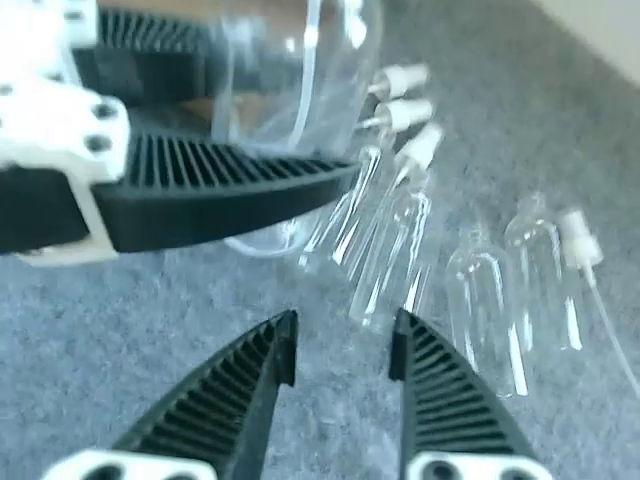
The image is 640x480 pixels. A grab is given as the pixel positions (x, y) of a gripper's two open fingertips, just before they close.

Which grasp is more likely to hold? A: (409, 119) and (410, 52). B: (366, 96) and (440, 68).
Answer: B

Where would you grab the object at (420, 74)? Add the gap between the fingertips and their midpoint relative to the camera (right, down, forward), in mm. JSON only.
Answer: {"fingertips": [[355, 84], [451, 82]], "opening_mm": 78, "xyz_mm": [55, -118, 338]}

